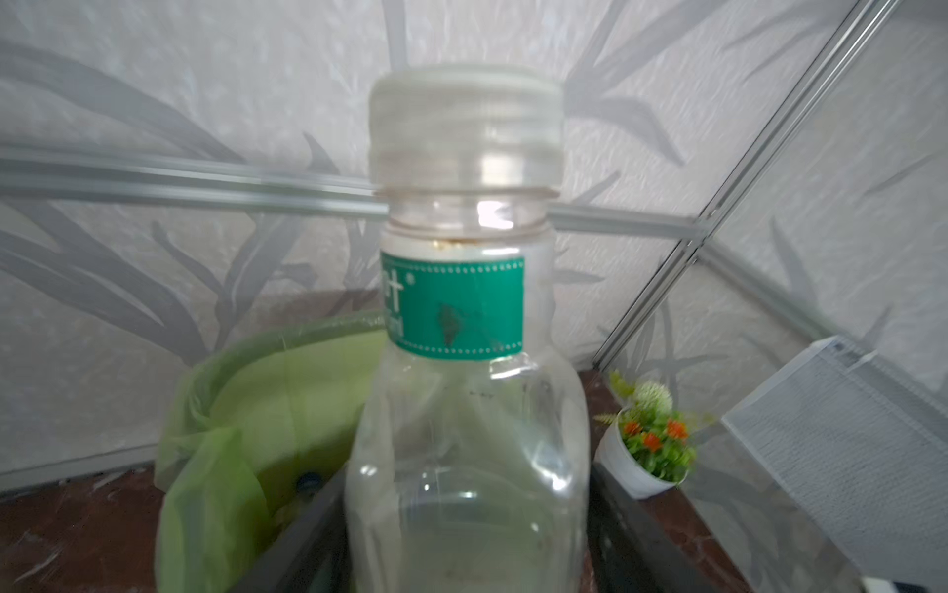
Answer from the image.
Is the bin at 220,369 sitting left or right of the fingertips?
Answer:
The answer is left.
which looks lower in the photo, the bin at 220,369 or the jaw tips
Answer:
The jaw tips are lower in the photo.
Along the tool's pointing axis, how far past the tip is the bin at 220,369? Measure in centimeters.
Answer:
Looks like 14 cm.
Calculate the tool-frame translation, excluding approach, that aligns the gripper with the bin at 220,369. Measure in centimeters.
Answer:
It's 19 cm left and 7 cm down.
